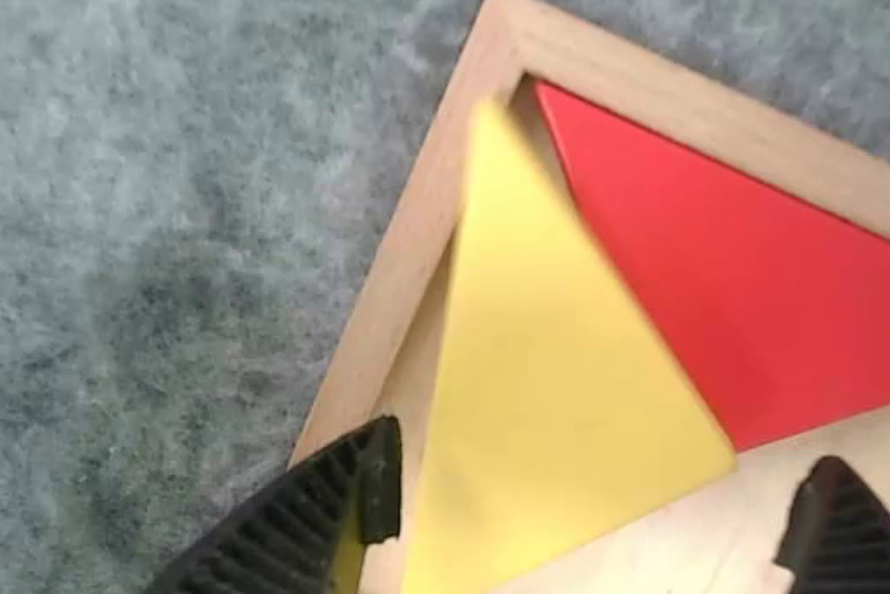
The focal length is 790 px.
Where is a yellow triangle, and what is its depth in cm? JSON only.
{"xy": [556, 393], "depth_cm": 13.3}
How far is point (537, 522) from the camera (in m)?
0.138
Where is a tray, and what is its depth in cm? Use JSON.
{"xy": [419, 238], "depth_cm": 13.3}
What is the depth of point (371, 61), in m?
0.134
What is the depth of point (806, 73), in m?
0.129
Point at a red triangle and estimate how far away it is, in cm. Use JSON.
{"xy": [764, 290], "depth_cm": 12.9}
